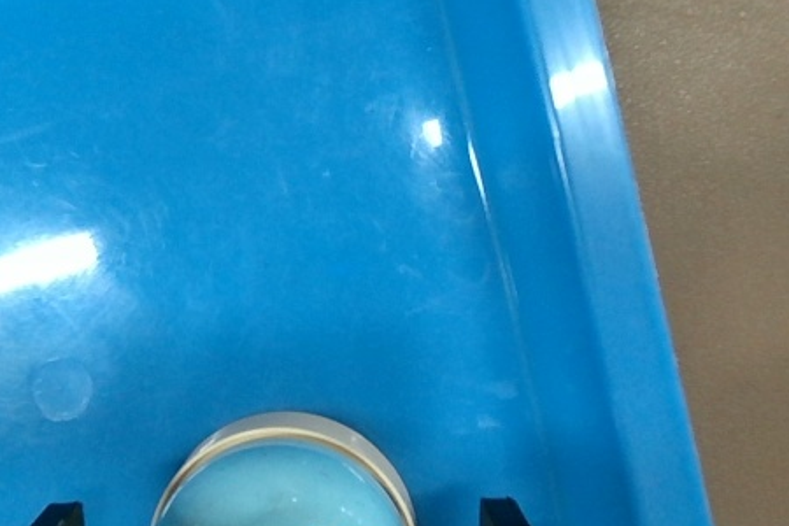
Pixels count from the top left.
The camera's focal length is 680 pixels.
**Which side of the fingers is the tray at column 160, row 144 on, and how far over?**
1.2 inches left

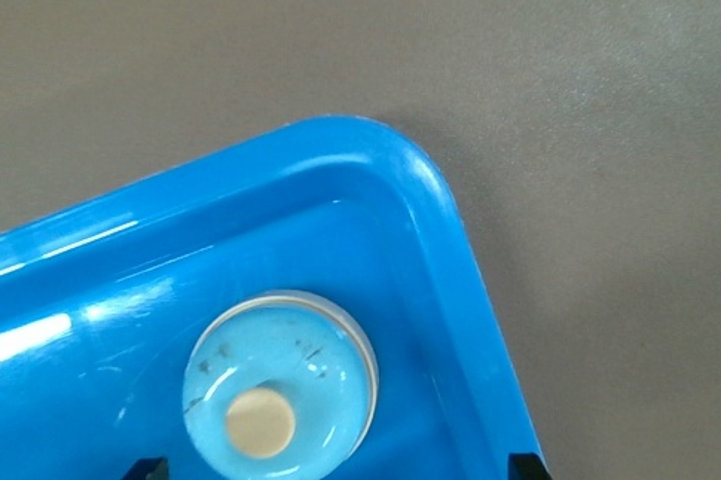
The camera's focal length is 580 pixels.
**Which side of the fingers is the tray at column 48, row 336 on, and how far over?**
4.2 inches left

